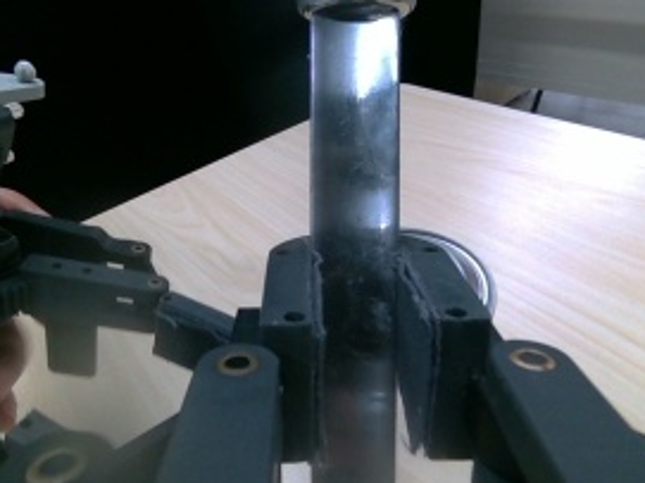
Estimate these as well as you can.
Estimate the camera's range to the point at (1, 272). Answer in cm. ~16.8 cm
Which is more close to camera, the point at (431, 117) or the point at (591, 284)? The point at (591, 284)
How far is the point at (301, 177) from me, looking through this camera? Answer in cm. ~51.2 cm
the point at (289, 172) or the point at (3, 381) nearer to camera The point at (3, 381)
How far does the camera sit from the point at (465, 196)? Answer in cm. ~43.6 cm
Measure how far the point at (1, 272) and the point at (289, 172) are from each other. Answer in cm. ~37.4 cm
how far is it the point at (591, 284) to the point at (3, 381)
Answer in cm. ~32.4 cm
